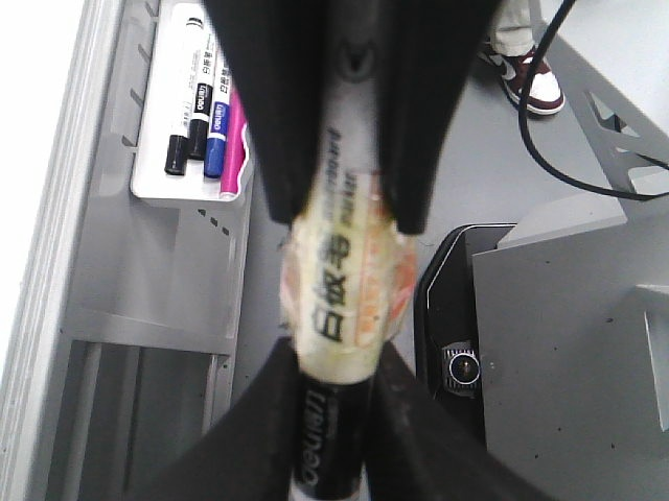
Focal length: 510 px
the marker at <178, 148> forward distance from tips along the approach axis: 319 mm
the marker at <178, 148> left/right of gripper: left
